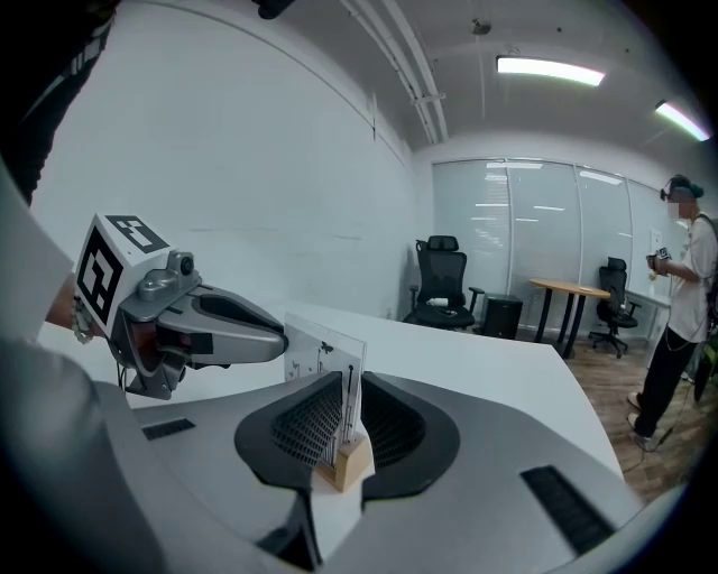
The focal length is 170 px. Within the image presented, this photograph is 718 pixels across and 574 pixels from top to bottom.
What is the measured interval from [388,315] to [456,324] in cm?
67.6

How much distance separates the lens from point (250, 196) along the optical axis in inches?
20.83

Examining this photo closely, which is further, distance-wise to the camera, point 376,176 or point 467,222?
point 467,222

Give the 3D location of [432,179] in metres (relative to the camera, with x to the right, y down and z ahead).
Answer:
(1.042, -1.521, 1.991)

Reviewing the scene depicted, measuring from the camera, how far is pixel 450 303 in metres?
1.600

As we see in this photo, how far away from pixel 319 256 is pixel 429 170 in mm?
2210

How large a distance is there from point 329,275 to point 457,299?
135.0 centimetres

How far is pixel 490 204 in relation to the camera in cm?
170.1

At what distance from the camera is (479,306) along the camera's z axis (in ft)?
6.533

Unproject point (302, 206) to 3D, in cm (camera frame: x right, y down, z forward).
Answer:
(-25.6, -39.1, 73.2)

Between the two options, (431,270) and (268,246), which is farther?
(431,270)

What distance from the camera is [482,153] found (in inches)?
61.27

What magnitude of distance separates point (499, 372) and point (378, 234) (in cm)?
128.4

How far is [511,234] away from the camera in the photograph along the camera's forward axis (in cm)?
163.7

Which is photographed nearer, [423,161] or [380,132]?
[380,132]

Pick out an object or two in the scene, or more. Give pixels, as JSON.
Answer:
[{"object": "card", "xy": [320, 350]}]

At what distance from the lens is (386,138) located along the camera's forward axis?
133.7cm

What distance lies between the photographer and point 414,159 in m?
2.027
